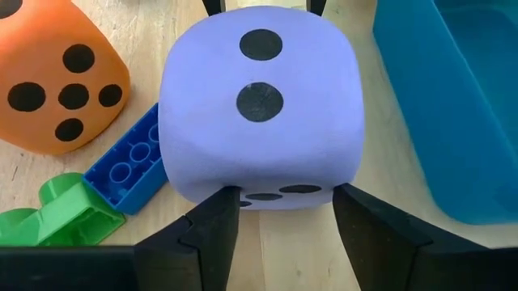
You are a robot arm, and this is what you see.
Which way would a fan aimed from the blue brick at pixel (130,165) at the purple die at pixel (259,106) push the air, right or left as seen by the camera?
right
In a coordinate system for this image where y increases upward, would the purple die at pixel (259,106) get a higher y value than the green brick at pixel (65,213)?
yes
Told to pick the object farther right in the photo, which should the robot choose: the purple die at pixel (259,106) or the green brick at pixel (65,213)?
the purple die
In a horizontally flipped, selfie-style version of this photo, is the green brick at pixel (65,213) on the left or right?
right
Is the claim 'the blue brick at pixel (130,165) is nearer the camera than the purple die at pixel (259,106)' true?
no
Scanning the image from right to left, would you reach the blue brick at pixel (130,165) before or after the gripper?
after
